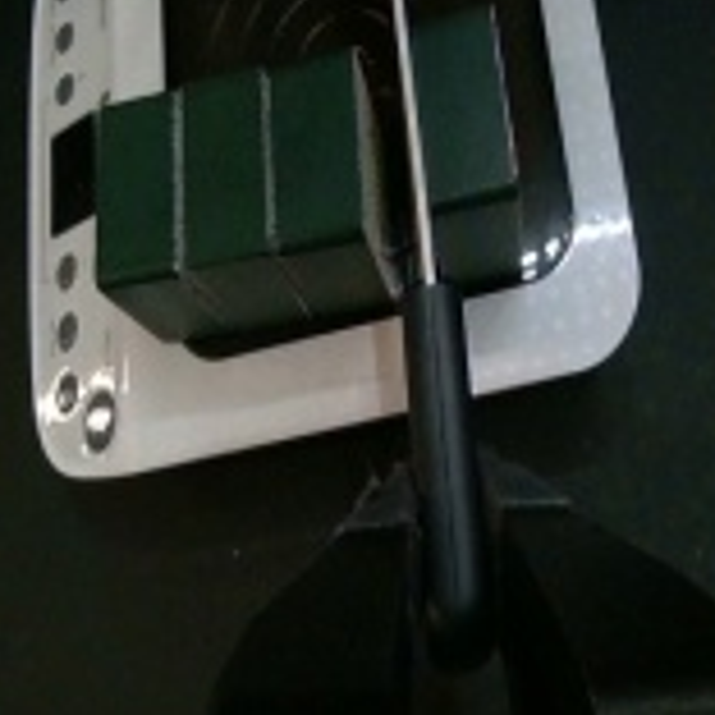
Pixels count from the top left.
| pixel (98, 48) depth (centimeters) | 24.5 |
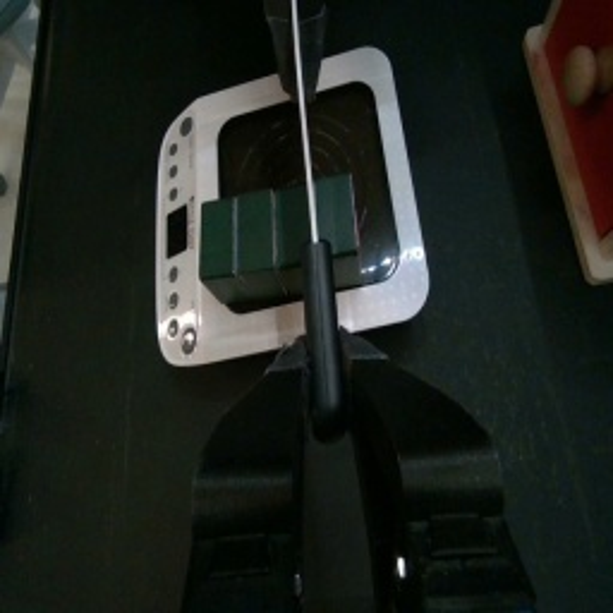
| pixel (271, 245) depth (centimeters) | 20.0 |
